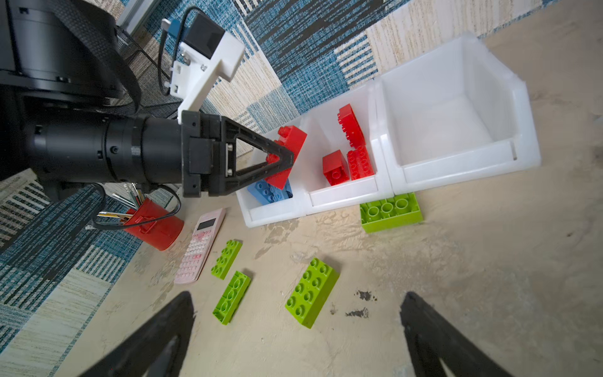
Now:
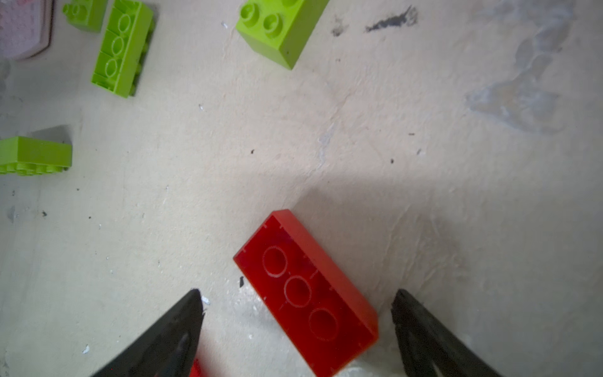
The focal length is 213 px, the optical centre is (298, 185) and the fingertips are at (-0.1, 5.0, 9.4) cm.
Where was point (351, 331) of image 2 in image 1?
out of view
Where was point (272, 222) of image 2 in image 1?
out of view
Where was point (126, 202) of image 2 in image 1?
out of view
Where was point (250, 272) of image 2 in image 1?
out of view
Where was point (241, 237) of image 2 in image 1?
out of view
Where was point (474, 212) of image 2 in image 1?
out of view
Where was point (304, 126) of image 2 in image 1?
[314, 369]
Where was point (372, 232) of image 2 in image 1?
out of view
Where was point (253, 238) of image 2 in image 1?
out of view
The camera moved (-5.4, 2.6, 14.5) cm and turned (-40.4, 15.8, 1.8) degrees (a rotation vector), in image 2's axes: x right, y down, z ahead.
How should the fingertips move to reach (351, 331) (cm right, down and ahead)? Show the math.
Same point in image 1: out of view, so can't triangulate
Estimated depth: about 8.6 cm
Right of the camera: about 2.2 cm
Down from the camera: about 5.5 cm
Offset = (right, down, depth) - fingertips = (2.2, 5.5, 8.6) - (-0.1, 5.0, 9.4) = (2.3, 0.5, -0.8) cm
If I closed now, would that point be between the fingertips? maybe
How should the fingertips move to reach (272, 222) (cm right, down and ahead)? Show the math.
Same point in image 1: out of view, so can't triangulate
Estimated depth: about 10.1 cm
Right of the camera: about -1.2 cm
Down from the camera: about 1.6 cm
Offset = (right, down, depth) - fingertips = (-1.2, 1.6, 10.1) - (-0.1, 5.0, 9.4) = (-1.1, -3.4, 0.7) cm
If I closed now, would that point be between the fingertips? no
